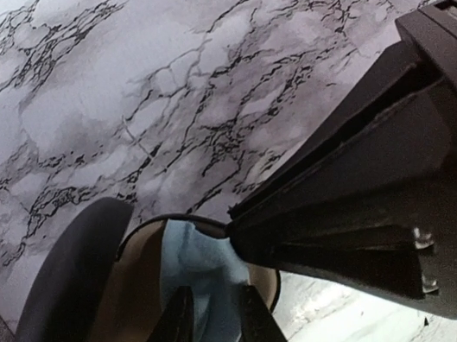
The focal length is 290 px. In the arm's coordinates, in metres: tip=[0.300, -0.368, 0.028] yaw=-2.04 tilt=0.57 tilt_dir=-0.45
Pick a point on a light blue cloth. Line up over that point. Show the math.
Light blue cloth: at (200, 262)
Where the gripper would land: (217, 298)
Error right in the image ≈ -0.005 m
Error up in the image ≈ 0.015 m
Image right, in the arm's axes = (cos(yaw), sin(yaw)) = (cos(-2.04), sin(-2.04)) = (-0.452, -0.892)
Image up, in the arm's axes = (-sin(yaw), cos(yaw)) = (0.892, -0.452)
Move = error right × image right + error up × image up = -0.005 × (-0.452, -0.892) + 0.015 × (0.892, -0.452) = (0.016, -0.002) m
Target = tip + move = (0.300, -0.368) + (0.016, -0.002) = (0.316, -0.370) m
Length of the move = √(0.016² + (-0.002)²) = 0.016 m
Lined up already (within 0.02 m)? 0.016 < 0.02, so yes
